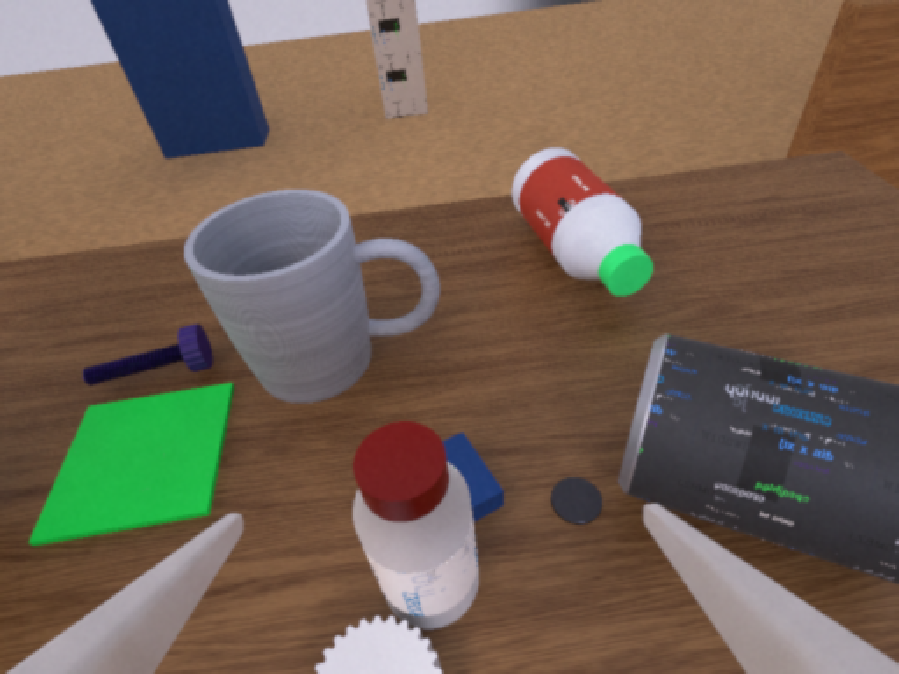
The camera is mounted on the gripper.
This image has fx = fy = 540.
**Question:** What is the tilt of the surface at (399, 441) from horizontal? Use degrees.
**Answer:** around 0 deg

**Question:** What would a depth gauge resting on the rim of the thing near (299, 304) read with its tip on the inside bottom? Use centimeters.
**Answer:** around 8.8 cm

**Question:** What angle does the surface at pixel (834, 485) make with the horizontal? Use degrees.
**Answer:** around 51 deg

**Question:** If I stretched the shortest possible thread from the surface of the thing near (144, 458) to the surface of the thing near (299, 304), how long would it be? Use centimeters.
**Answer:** around 1.5 cm

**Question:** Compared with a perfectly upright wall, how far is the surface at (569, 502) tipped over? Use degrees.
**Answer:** around 90 deg

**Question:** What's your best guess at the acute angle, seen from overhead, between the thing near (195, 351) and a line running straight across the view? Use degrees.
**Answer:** around 18 deg

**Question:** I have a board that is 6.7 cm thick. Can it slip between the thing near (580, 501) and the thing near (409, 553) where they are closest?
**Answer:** no

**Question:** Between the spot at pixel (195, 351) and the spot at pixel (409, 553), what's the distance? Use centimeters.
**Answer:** around 21.3 cm

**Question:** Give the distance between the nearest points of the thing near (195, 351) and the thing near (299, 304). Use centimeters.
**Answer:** around 2.7 cm

